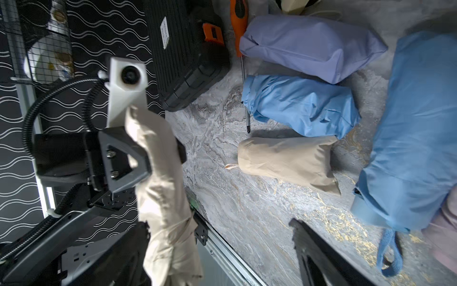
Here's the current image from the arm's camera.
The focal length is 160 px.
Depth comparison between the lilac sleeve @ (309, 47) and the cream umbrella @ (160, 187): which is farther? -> lilac sleeve
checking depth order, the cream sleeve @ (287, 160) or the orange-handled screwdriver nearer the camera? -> cream sleeve
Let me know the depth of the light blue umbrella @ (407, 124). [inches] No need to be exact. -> 6
